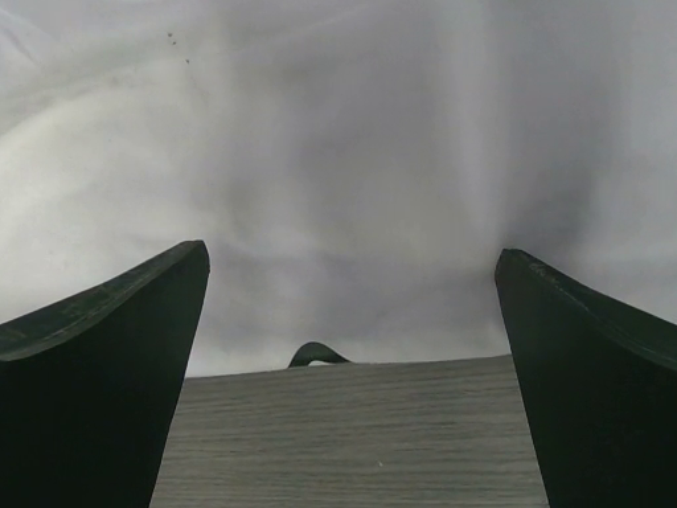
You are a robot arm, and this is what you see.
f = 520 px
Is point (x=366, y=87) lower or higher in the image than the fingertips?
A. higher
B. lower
A. higher
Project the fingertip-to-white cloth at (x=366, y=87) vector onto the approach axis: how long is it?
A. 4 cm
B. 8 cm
A. 4 cm
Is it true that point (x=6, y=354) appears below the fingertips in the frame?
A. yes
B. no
A. yes
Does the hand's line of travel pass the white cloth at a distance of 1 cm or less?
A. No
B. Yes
A. No
